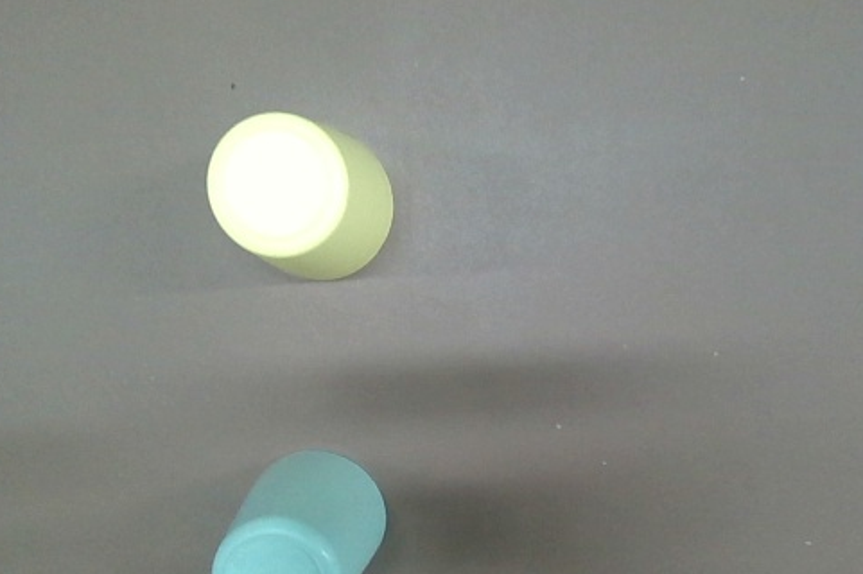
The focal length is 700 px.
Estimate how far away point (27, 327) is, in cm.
36.3
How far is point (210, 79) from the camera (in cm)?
34.5
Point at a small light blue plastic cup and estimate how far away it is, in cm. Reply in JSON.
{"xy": [305, 533], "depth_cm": 29.3}
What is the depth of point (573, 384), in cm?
36.7
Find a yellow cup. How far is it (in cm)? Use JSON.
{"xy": [296, 192], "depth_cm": 27.1}
